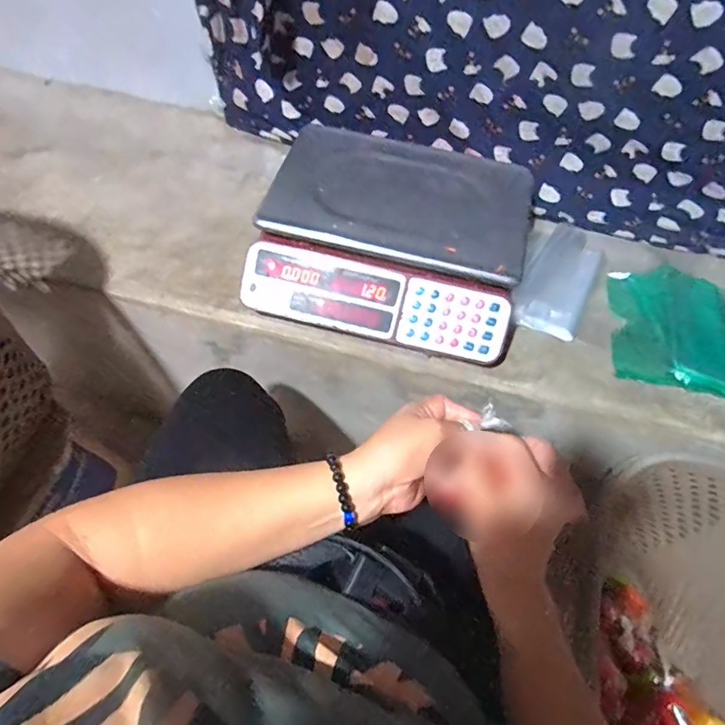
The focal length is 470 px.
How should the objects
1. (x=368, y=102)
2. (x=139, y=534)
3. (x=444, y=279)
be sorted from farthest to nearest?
(x=368, y=102), (x=444, y=279), (x=139, y=534)

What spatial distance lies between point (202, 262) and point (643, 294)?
25.72 inches

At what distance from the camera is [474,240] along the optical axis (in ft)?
2.37

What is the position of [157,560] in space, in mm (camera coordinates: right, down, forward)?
(-128, 124, 293)

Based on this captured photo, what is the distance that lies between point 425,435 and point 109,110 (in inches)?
36.03

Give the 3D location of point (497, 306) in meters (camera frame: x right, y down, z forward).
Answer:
(0.168, -0.069, 0.580)

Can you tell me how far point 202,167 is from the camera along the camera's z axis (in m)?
0.81

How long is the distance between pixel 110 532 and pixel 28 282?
0.55m

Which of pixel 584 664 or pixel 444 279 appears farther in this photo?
pixel 584 664

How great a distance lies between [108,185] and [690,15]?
0.86 m

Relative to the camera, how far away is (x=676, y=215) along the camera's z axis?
2.508ft

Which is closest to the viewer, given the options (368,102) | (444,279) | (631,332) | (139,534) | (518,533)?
(139,534)

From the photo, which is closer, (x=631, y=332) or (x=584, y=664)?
(x=631, y=332)

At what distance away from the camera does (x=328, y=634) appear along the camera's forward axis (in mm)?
268

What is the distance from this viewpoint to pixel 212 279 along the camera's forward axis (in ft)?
2.26

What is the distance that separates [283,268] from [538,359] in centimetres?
36.3

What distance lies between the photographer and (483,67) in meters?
0.68

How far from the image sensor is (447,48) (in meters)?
0.66

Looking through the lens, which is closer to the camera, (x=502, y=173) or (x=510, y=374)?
(x=510, y=374)

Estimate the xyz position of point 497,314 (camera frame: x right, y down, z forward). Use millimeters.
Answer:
(168, -60, 582)

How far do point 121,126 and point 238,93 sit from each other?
0.24 meters

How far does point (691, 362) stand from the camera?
2.010 ft

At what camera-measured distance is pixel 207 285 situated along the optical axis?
68.3 centimetres
